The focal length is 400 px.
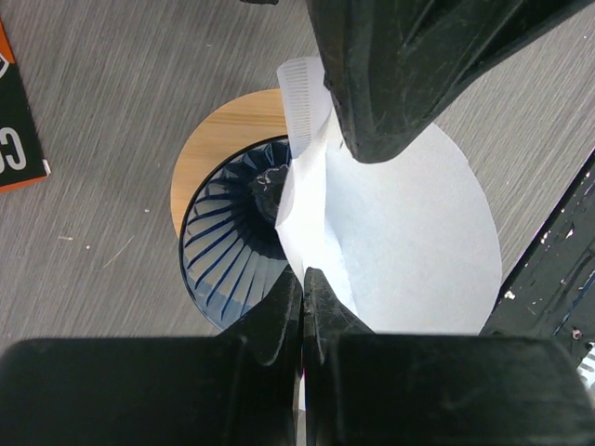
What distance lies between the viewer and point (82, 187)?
30.3cm

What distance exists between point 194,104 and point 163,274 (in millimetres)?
135

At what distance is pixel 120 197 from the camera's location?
12.06 inches

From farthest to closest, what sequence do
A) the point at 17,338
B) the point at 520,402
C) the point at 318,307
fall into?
the point at 17,338
the point at 318,307
the point at 520,402

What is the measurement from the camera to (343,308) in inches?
3.93

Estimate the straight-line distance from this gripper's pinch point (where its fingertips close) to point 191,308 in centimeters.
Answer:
20.9

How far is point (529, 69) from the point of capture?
29.0 cm

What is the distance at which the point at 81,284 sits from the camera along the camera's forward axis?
323 millimetres

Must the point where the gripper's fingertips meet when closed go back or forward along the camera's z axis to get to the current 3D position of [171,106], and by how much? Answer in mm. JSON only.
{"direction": "forward", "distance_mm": 141}

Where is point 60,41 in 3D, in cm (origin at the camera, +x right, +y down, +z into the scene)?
(-16.1, -12.4, 27.7)

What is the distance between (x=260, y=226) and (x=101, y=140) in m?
0.168

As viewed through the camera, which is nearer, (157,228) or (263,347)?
(263,347)

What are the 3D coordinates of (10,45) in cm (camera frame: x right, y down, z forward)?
(-19.5, -12.0, 27.6)

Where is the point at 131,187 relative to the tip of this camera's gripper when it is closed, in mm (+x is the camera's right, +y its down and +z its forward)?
(-126, -46, 155)

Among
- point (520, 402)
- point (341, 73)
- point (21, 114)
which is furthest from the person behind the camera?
point (21, 114)

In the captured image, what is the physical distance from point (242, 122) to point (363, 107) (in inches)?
5.51

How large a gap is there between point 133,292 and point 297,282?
24.4 cm

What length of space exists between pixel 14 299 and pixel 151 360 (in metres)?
0.366

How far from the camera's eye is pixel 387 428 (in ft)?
0.097

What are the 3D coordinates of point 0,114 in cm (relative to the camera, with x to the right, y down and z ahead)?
(-18.8, -6.9, 25.8)

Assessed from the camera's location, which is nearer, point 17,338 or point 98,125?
point 98,125

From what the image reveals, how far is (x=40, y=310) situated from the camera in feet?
1.077

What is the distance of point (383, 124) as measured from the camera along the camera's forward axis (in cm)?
8.0

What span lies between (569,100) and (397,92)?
301mm

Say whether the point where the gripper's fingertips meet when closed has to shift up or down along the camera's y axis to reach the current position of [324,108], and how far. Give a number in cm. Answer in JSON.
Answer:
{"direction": "up", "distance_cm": 5.4}

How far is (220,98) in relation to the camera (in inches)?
11.40

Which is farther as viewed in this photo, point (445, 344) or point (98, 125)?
point (98, 125)
